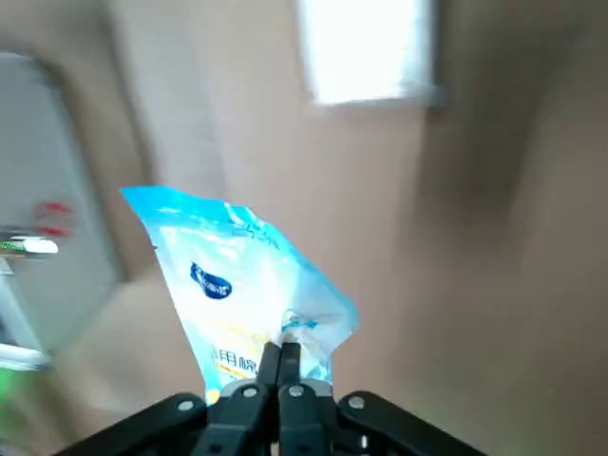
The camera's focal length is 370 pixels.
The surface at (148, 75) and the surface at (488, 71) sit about 24 cm from each other.
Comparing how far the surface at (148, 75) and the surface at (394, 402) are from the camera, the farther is the surface at (394, 402).
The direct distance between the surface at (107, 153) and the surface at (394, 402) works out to 40 cm.
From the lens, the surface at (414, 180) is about 28 cm away.
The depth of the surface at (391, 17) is 22 cm.
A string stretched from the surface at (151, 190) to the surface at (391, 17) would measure 18 cm.
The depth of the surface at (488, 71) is 23 cm.
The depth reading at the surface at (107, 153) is 32 cm.
